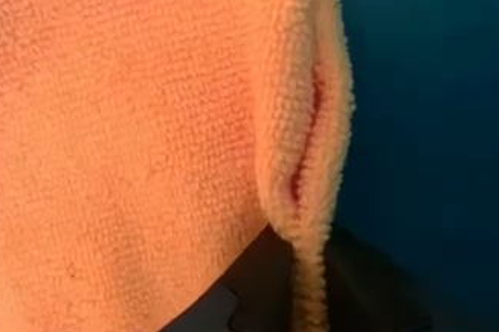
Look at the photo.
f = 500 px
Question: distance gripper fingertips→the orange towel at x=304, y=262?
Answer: Roughly 1.8 cm.

